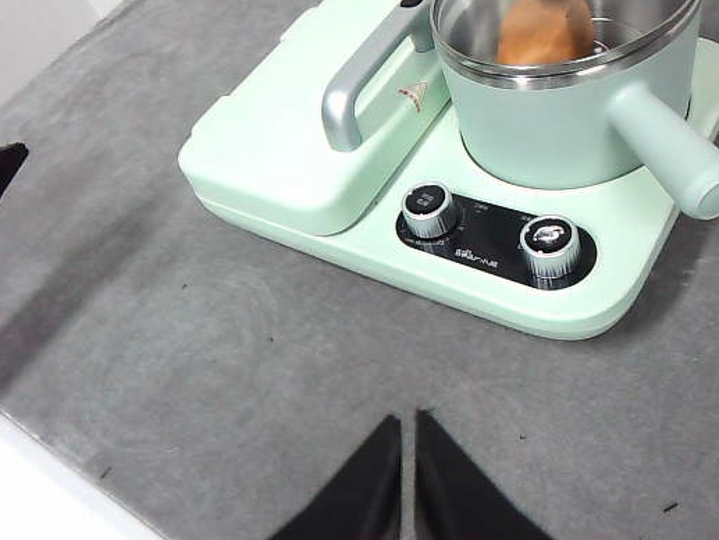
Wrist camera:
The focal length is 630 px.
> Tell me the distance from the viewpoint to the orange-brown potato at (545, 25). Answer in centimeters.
36.3
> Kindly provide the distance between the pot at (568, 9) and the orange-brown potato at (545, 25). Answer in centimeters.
1.6
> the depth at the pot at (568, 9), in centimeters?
36.1
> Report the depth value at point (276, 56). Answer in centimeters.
54.0
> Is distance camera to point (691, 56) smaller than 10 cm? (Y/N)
N
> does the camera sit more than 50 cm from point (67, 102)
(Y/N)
Y
